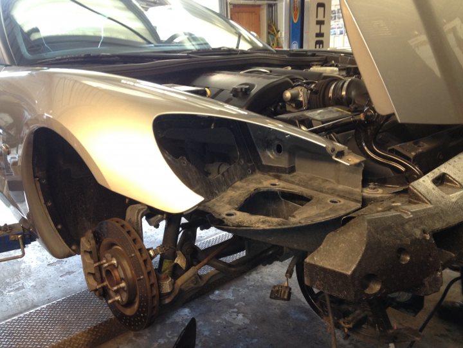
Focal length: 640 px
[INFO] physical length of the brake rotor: 0.3 meters
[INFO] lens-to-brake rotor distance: 1.6 meters
